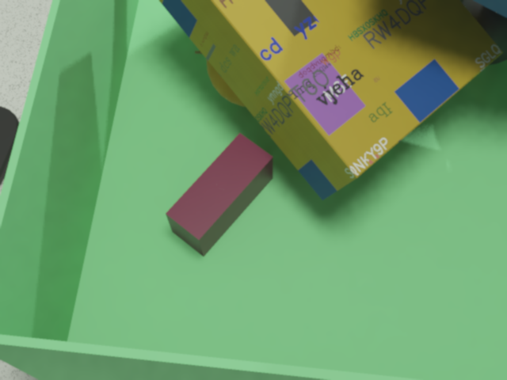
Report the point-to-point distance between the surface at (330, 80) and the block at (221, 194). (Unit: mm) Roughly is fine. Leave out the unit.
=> 122
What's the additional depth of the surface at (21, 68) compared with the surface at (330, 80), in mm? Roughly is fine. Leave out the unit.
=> 158
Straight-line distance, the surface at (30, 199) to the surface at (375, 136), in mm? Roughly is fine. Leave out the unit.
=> 225
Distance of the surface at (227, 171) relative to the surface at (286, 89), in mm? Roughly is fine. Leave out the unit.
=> 101
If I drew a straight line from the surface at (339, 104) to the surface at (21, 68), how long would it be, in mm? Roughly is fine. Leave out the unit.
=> 312
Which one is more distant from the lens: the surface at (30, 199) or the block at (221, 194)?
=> block at (221, 194)
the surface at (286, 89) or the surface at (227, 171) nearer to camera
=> surface at (286, 89)
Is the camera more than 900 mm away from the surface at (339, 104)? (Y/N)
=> N
